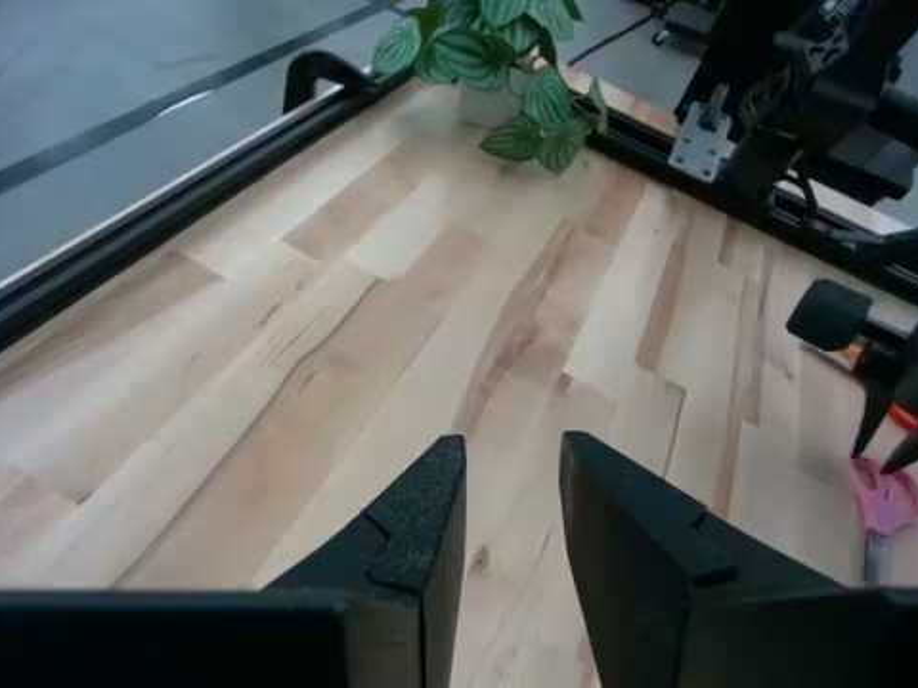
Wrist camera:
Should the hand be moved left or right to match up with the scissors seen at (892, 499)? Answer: right
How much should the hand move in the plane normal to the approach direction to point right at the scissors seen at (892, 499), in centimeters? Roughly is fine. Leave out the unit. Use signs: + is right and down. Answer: (29, 19)
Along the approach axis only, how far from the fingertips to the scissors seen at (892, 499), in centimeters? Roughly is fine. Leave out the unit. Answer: 27
